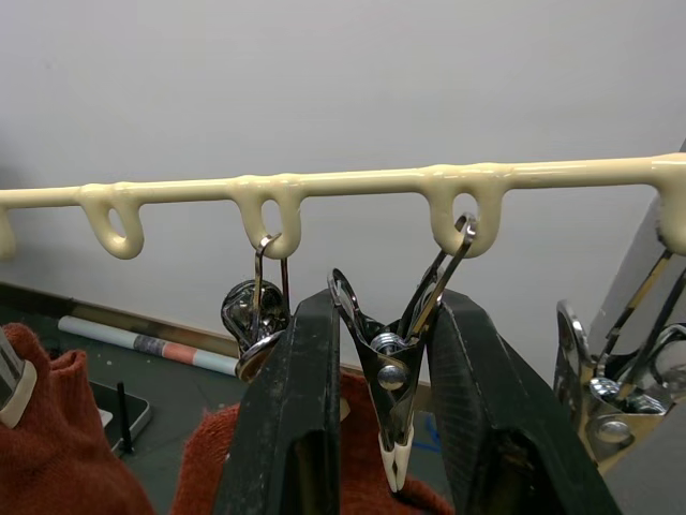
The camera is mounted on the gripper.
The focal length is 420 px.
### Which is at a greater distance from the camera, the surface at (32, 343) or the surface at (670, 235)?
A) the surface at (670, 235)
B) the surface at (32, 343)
B)

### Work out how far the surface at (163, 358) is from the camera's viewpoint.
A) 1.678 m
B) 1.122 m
B)

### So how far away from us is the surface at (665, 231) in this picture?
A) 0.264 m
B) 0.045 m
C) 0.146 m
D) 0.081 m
D)

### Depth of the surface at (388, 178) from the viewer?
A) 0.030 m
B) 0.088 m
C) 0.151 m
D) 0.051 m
B)

